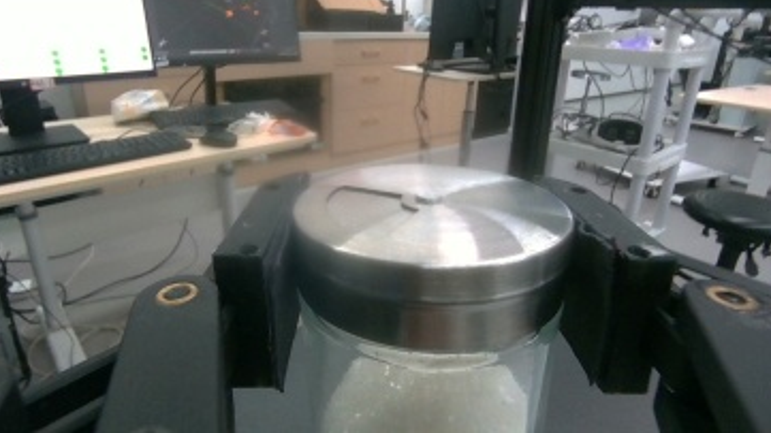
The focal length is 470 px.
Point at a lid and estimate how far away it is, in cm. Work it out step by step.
Location: (432, 244)
Opposite edges: (300, 258), (564, 258)
Size in pixels = 564 - 300 = 264 px
Physical size: about 4.5 cm
Depth = focal length * physical size / size in pixels = 470 * 4.5 / 264 = 8.0 cm
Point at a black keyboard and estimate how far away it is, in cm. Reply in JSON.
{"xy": [7, 169], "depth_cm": 94.0}
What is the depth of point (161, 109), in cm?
140.7
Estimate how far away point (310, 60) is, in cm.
262.4
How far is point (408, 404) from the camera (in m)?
0.08
